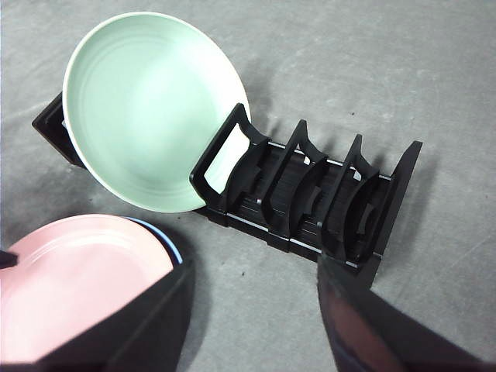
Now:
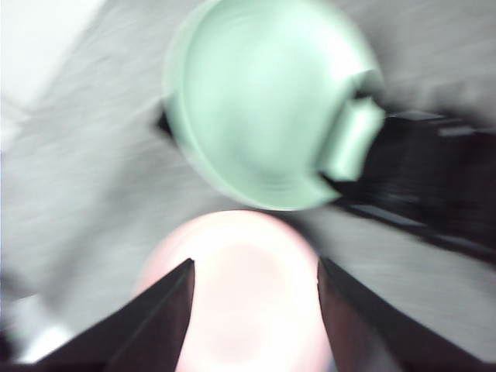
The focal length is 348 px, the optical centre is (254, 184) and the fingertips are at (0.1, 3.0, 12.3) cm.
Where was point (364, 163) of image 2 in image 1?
[229, 179]
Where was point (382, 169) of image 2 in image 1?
[243, 184]
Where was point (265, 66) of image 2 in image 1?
[157, 86]
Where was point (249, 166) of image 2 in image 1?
[134, 172]
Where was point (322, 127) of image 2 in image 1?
[206, 145]
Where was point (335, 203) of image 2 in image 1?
[199, 211]
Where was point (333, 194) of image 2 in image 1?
[202, 203]
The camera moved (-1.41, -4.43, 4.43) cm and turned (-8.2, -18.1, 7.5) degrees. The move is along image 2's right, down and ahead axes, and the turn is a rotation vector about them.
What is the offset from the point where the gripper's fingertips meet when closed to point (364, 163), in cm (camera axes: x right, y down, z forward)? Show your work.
In image 1: (229, 179)
Lens distortion: small
With the camera's turn undone = (229, 179) rotated by (8.2, 18.1, -7.5) degrees = (337, 124)
Parallax in y = 124 - 163 = -39 px
Pixels from centre = 124 - 184 = -60 px
Depth = (focal length * move down - pixels from centre * move ahead) / parallax = (348 * (-4.43) - (-60) * 4.43) / (-39) = (-1541.64 - (-265.8)) / (-39) = -1275.84 / (-39) = 32.7 cm
Right of the camera = (x - centre x) * depth / focal length = (364 - 254) * 32.7 / 348 = 10.3 cm
Down from the camera = (y - centre y) * depth / focal length = (163 - 184) * 32.7 / 348 = -2.0 cm
Offset = (right, down, depth) - fingertips = (10.3, -2.0, 32.7) - (0.1, 3.0, 12.3) = (10.2, -5.0, 20.4) cm
Between the fingers? no
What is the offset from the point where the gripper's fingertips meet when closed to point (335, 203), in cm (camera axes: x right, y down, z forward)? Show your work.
In image 1: (199, 211)
Lens distortion: small
With the camera's turn undone = (199, 211) rotated by (8.2, 18.1, -7.5) degrees = (310, 161)
Parallax in y = 161 - 203 = -42 px
Pixels from centre = 161 - 184 = -23 px
Depth = (focal length * move down - pixels from centre * move ahead) / parallax = (348 * (-4.43) - (-23) * 4.43) / (-42) = (-1541.64 - (-101.89)) / (-42) = -1439.75 / (-42) = 34.3 cm
Right of the camera = (x - centre x) * depth / focal length = (335 - 254) * 34.3 / 348 = 8.0 cm
Down from the camera = (y - centre y) * depth / focal length = (203 - 184) * 34.3 / 348 = 1.9 cm
Offset = (right, down, depth) - fingertips = (8.0, 1.9, 34.3) - (0.1, 3.0, 12.3) = (7.9, -1.1, 22.0) cm
Between the fingers? no
